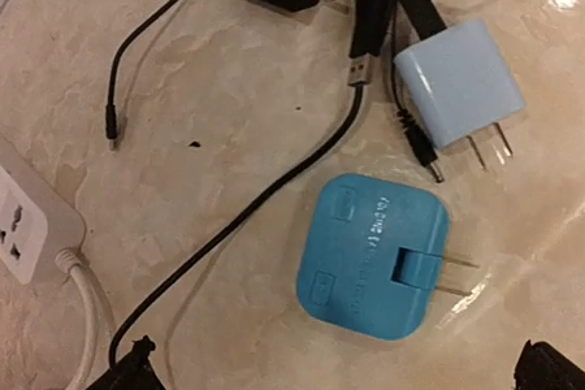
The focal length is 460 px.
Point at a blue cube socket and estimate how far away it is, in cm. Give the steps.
Pixel: (372, 261)
Opposite edges: (354, 329), (392, 184)
Size in the image = sqrt((392 - 354)^2 + (329 - 184)^2) = 150 px
True size: about 6.3 cm
Depth = focal length * true size / size in the image = 460 * 6.3 / 150 = 19.3 cm
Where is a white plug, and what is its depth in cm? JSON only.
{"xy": [22, 219], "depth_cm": 22.7}
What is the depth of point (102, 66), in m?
0.27
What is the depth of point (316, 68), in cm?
22.4
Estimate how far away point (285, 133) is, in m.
0.22
